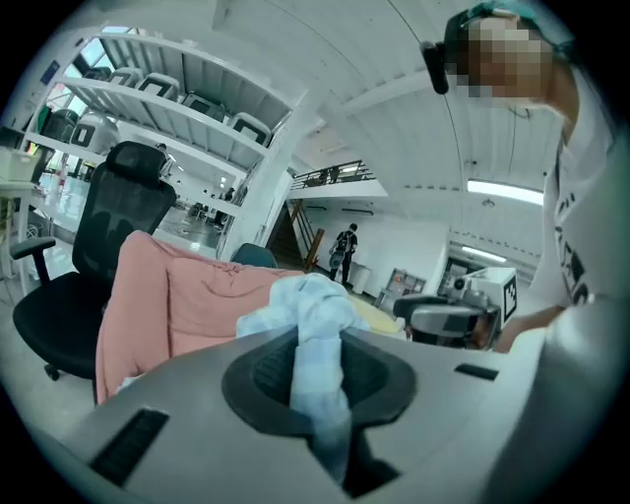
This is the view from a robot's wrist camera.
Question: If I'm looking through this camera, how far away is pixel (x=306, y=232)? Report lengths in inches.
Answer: It's 196.7 in away.

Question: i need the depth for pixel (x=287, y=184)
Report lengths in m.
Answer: Roughly 3.415 m.

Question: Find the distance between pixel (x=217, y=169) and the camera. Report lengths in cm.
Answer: Close to 552.5 cm.

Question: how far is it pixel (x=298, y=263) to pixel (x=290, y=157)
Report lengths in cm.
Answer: Around 335.2 cm.

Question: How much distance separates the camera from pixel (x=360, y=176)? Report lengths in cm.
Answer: That's 396.6 cm.

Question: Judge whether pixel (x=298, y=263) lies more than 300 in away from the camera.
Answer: no

